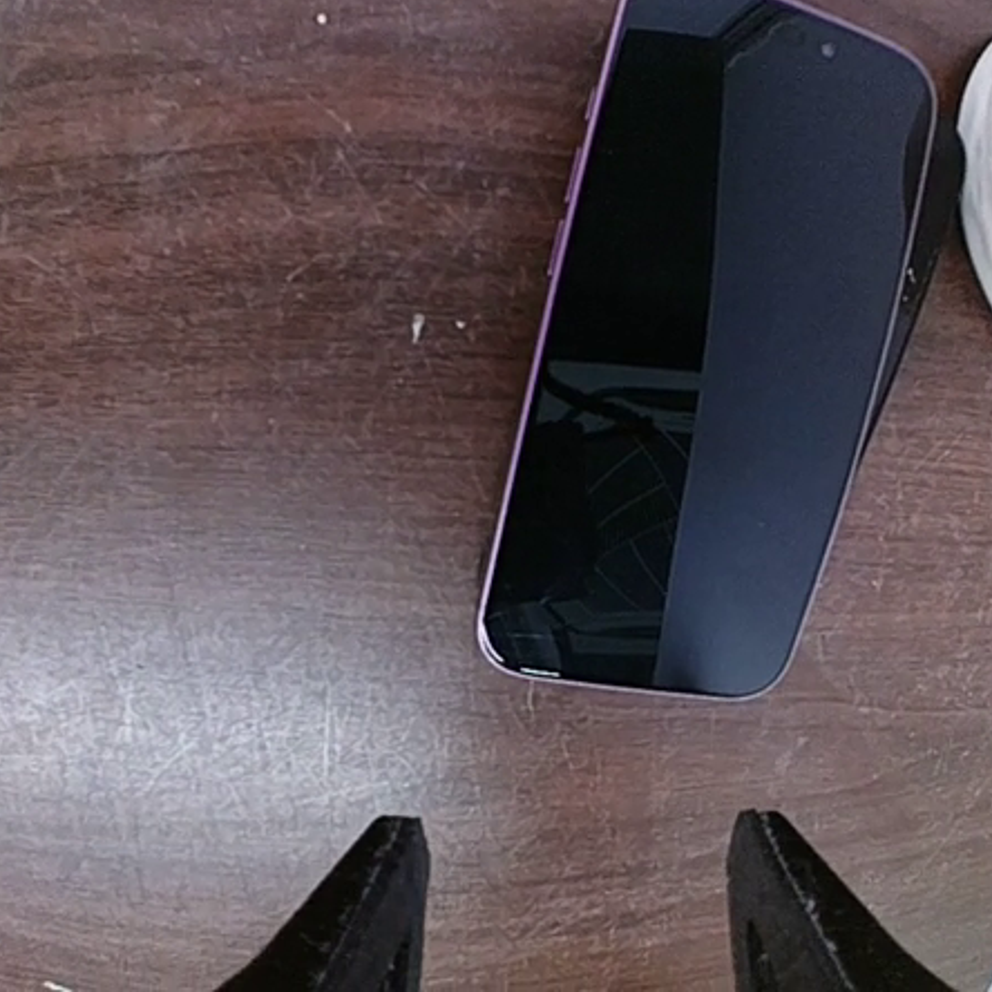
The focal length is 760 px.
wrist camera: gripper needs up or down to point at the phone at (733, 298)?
up

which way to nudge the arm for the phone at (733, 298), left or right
right

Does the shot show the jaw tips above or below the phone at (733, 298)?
Below.

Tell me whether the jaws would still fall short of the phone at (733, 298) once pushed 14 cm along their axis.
Nope.

